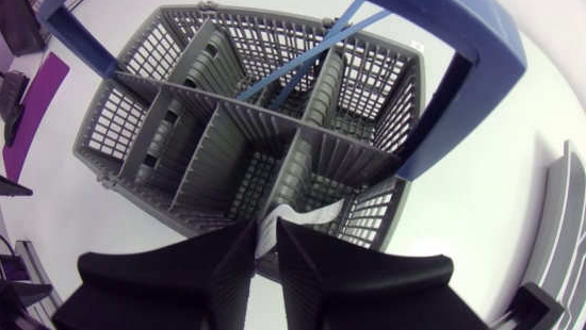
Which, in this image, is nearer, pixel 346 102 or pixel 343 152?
pixel 343 152

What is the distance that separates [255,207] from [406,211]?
148mm

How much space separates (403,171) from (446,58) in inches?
10.36

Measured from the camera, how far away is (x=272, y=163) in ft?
0.75

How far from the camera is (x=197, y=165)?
0.14 meters

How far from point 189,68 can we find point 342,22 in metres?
0.12

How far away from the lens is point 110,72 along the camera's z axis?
0.14m

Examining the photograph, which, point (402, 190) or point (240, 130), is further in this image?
point (240, 130)

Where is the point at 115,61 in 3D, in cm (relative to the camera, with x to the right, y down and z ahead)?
(-13.9, -8.3, 14.1)

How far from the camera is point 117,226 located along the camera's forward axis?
0.23 metres

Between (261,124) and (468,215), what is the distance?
0.24 meters

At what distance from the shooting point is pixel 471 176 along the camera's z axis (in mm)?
219

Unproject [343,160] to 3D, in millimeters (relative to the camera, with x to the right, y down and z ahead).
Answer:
(31, -3, 147)

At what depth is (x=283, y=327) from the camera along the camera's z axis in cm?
19.9

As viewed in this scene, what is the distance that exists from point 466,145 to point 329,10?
248 mm

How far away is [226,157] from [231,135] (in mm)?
16

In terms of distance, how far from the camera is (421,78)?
4.83 inches

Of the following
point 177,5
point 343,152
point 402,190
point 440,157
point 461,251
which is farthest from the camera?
point 461,251

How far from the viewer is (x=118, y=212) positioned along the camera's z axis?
0.781ft

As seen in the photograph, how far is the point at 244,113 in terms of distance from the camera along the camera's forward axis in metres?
0.14

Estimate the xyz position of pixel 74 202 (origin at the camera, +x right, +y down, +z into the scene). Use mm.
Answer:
(-321, 59, 246)

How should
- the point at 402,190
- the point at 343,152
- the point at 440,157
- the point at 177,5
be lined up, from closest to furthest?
the point at 440,157, the point at 402,190, the point at 343,152, the point at 177,5

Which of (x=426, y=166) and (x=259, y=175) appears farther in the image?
(x=259, y=175)
